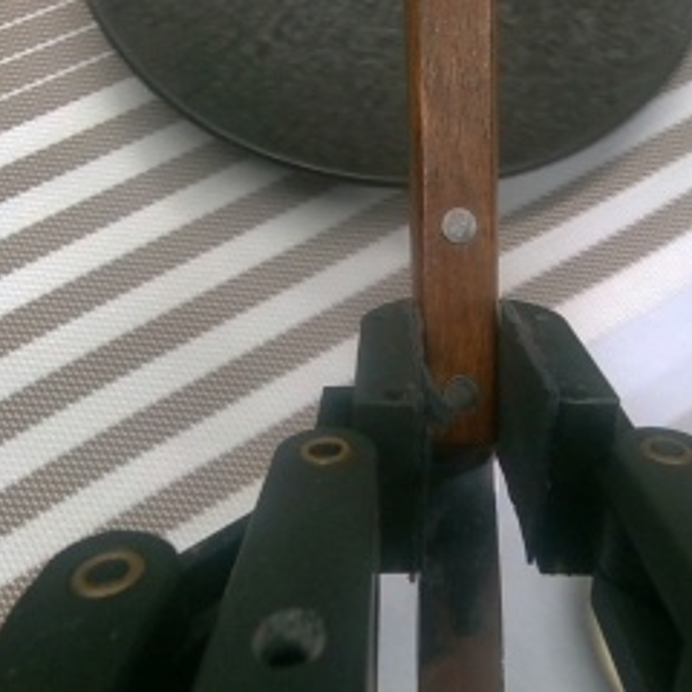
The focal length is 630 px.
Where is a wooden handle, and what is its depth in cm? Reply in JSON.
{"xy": [451, 41], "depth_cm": 9.1}
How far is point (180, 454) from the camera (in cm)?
17.4
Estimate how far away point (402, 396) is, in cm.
7.9
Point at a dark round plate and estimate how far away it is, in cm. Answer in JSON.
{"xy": [278, 70], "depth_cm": 19.4}
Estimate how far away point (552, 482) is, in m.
0.080
